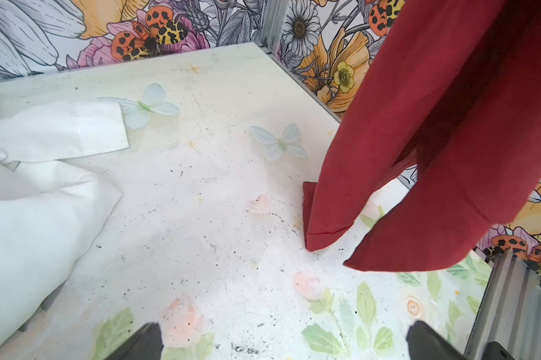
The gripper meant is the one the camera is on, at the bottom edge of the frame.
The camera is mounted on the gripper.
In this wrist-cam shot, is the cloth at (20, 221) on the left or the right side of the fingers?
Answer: left
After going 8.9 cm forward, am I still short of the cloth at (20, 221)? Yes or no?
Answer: yes
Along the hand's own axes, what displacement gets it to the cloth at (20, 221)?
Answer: left by 23.8 cm, down by 3.7 cm, forward by 13.6 cm
